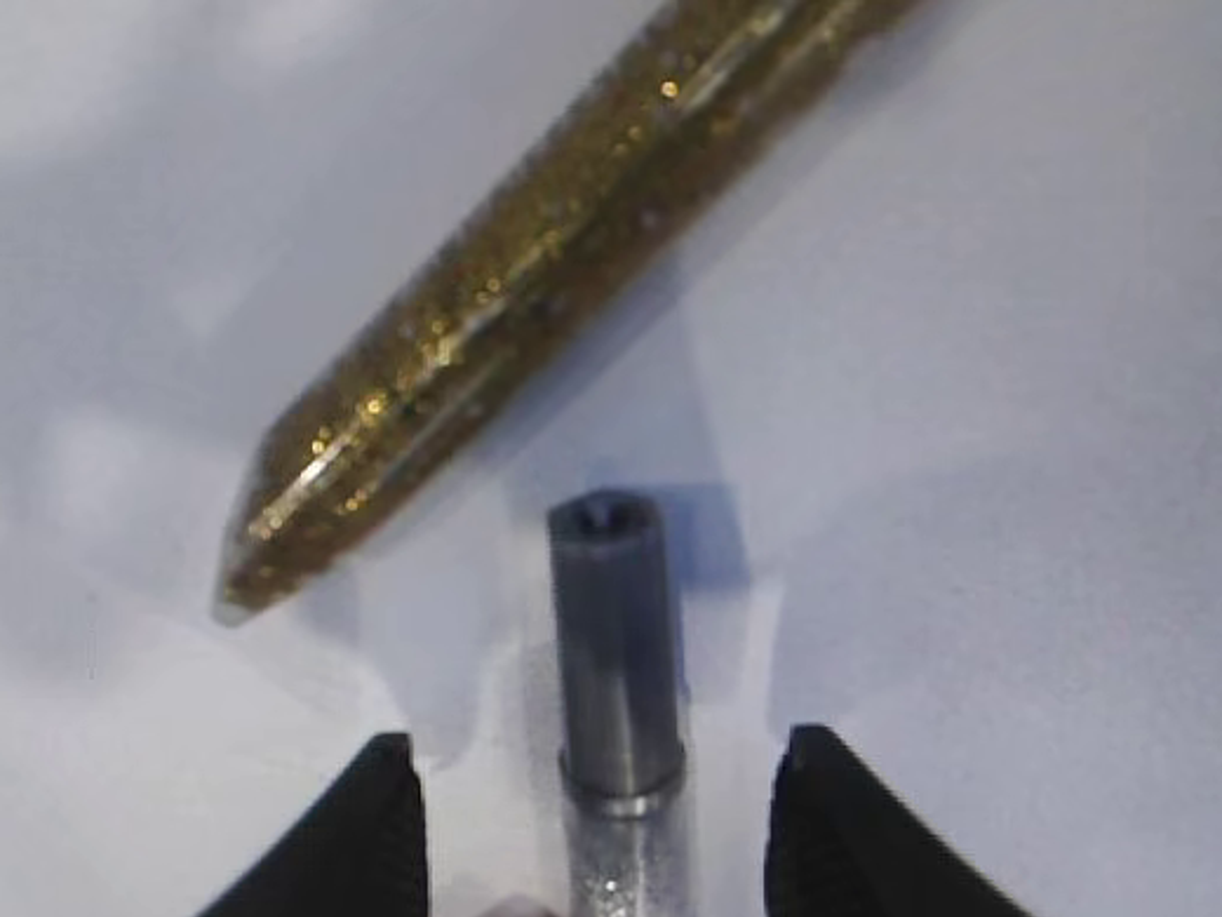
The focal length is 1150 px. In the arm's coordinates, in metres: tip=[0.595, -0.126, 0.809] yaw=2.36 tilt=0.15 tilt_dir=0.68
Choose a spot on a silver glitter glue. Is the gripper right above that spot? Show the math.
Silver glitter glue: pixel (623, 777)
Spot straight below the gripper: (593, 763)
Gap right in the picture ~ 0.003 m
Gap up in the picture ~ 0.000 m
Picture right, in the arm's axes = (cos(yaw), sin(yaw)) = (cos(2.36), sin(2.36)) = (-0.710, 0.704)
Picture up, in the arm's axes = (-sin(yaw), cos(yaw)) = (-0.704, -0.710)
Move = gap right * picture right + gap up * picture up = 0.003 * (-0.710, 0.704) + 0.000 * (-0.704, -0.710) = (-0.002, 0.002) m
New position = tip + move = (0.595, -0.126) + (-0.002, 0.002) = (0.593, -0.124) m
Distance to move = sqrt((-0.002)**2 + 0.002**2) = 0.003 m
Lined up (within 0.02 m)? 0.003 < 0.02, so yes
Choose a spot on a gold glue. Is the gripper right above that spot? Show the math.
Gold glue: pixel (527, 262)
Spot straight below the gripper: (593, 763)
Gap right in the picture ~ -0.006 m
Gap up in the picture ~ 0.053 m
Picture right, in the arm's axes = (cos(yaw), sin(yaw)) = (cos(2.36), sin(2.36)) = (-0.710, 0.704)
Picture up, in the arm's axes = (-sin(yaw), cos(yaw)) = (-0.704, -0.710)
Move = gap right * picture right + gap up * picture up = -0.006 * (-0.710, 0.704) + 0.053 * (-0.704, -0.710) = (-0.033, -0.042) m
New position = tip + move = (0.595, -0.126) + (-0.033, -0.042) = (0.562, -0.168) m
Distance to move = sqrt((-0.033)**2 + (-0.042)**2) = 0.053 m
Lined up (within 0.02 m)? 0.053 >= 0.02, so no
